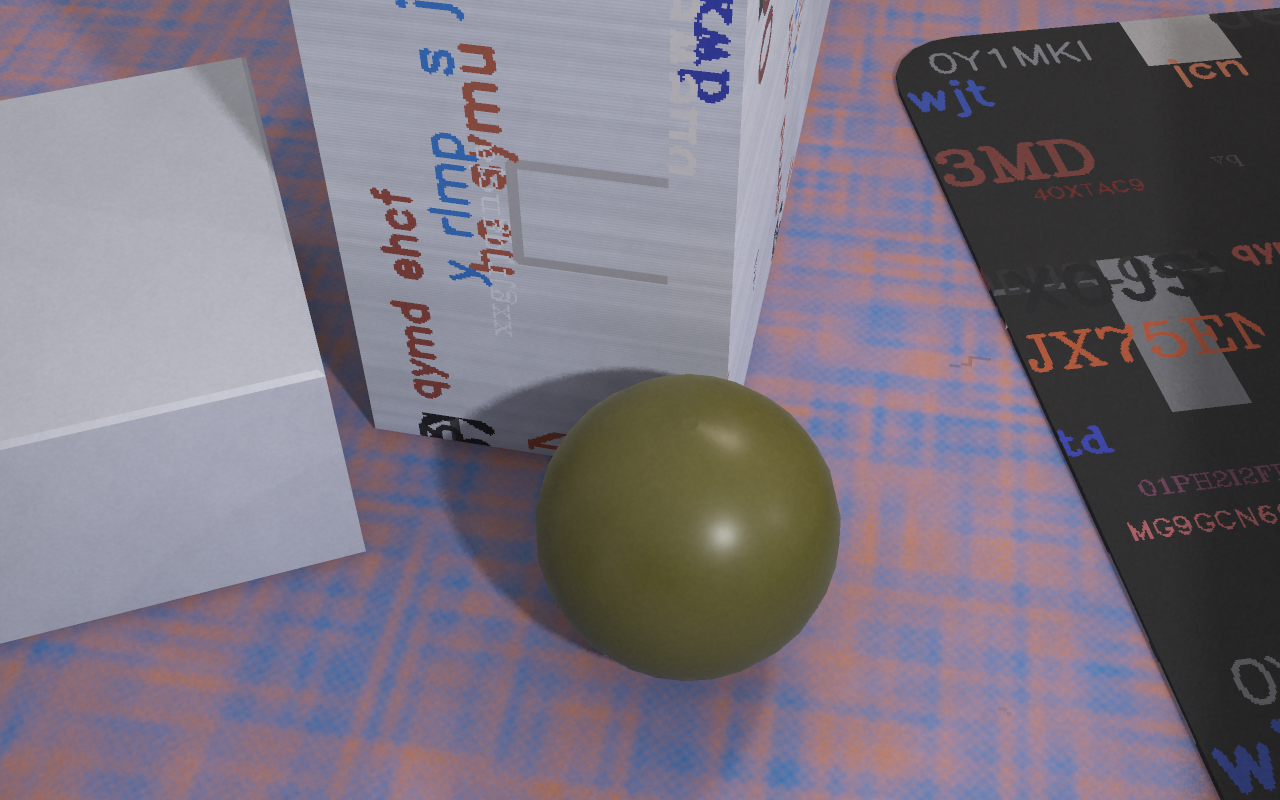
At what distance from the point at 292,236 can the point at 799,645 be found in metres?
0.13

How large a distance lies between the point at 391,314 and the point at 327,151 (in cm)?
3.1

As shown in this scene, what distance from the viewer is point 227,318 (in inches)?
8.28

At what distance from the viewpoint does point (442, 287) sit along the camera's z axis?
0.22m

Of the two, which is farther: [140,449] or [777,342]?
[777,342]

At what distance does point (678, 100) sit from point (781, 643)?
0.241ft

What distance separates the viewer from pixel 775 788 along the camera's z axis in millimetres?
204

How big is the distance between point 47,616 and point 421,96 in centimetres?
9.6

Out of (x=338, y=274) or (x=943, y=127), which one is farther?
(x=943, y=127)

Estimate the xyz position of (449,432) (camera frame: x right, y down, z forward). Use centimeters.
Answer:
(-3.2, 0.5, 24.7)

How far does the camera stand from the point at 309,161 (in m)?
0.30

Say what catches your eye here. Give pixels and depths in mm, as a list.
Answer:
- ball [687, 527]: 187 mm

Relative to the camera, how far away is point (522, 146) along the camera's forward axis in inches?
7.86

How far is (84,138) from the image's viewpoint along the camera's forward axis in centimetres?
23.9

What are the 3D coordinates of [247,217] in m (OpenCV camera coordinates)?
(-0.060, -0.028, 0.226)

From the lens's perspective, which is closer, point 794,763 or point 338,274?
point 794,763

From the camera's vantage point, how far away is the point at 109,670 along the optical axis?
21.8 centimetres

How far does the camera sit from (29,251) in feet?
0.72
